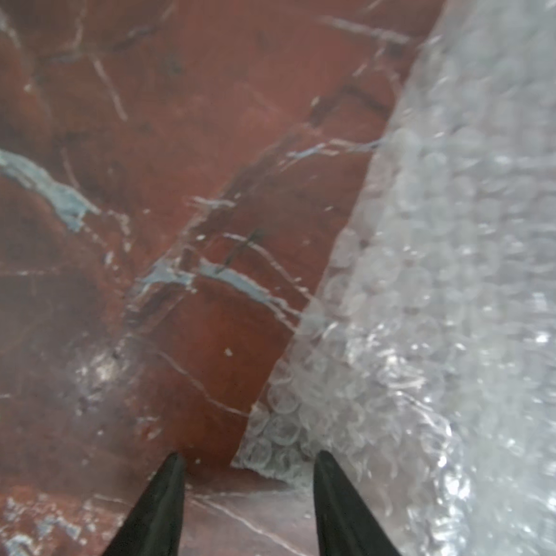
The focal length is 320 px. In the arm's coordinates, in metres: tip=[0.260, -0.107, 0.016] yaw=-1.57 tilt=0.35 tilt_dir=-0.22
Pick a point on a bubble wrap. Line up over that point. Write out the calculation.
Bubble wrap: at (491, 367)
Spot straight below the gripper: (246, 457)
Error right in the picture ≈ 0.074 m
Error up in the picture ≈ 0.026 m
Picture right, in the arm's axes = (cos(yaw), sin(yaw)) = (cos(-1.57), sin(-1.57)) = (0.001, -1.000)
Picture up, in the arm's axes = (-sin(yaw), cos(yaw)) = (1.000, 0.001)
Move = error right * picture right + error up * picture up = 0.074 * (0.001, -1.000) + 0.026 * (1.000, 0.001) = (0.026, -0.074) m
Target = tip + move = (0.260, -0.107) + (0.026, -0.074) = (0.286, -0.181) m
Length of the move = sqrt(0.026^2 + (-0.074)^2) = 0.078 m
Lined up before moving (within 0.02 m)? 0.078 >= 0.02, so no
